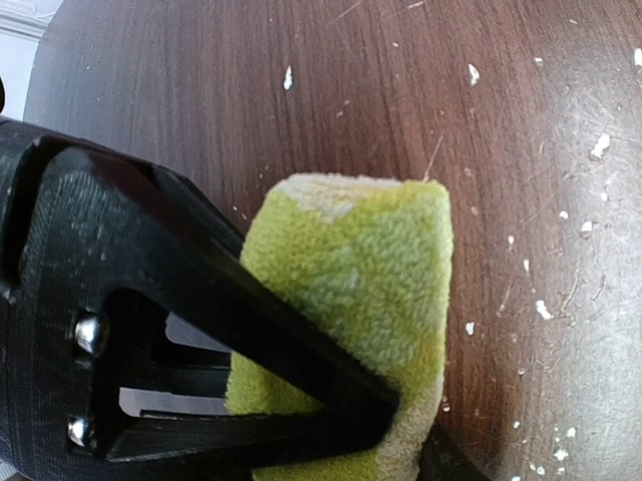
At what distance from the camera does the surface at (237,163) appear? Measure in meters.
I'd estimate 0.123 meters.
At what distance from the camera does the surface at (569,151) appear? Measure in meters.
I'd estimate 0.071 meters.
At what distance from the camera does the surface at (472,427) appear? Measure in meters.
I'd estimate 0.086 meters.
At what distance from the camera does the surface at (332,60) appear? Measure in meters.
I'd estimate 0.102 meters.
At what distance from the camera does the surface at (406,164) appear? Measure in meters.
I'd estimate 0.093 meters.
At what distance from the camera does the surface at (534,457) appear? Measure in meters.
I'd estimate 0.076 meters.
